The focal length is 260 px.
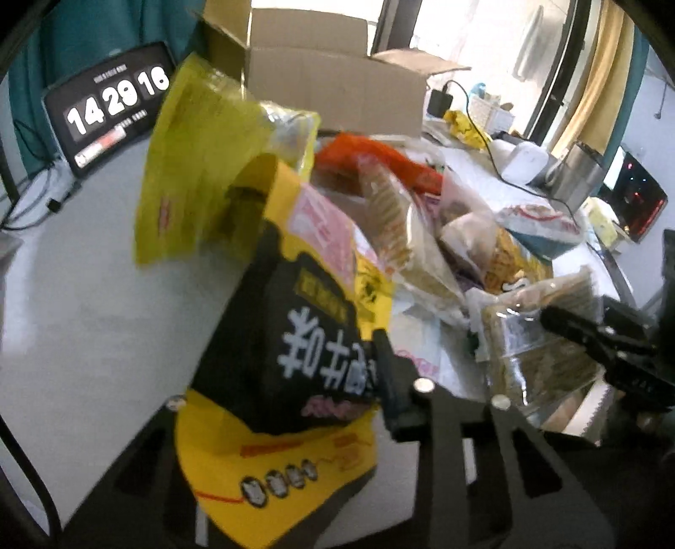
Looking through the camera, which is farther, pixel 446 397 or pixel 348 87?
pixel 348 87

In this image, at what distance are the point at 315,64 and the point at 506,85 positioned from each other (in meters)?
2.119

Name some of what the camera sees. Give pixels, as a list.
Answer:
- orange wrapper [358,145]

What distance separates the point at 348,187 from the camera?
0.696 ft

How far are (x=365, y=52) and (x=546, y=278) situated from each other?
1.905 ft

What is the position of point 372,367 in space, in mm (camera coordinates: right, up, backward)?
(15, -37, -96)

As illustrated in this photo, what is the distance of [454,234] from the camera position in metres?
0.183

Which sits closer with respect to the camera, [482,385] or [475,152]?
[482,385]

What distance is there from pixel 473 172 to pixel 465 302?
33.6 centimetres

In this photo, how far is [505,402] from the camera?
63 mm

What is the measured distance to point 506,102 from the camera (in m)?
0.437

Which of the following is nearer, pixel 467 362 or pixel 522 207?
pixel 467 362

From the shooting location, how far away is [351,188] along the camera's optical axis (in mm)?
212

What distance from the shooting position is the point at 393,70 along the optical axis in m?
0.282

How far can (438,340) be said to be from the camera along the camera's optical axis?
0.548 feet

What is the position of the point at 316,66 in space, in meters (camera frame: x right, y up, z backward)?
(-0.024, 0.263, -0.252)

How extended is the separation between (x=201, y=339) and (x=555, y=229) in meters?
0.320

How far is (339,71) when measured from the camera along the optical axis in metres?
0.264
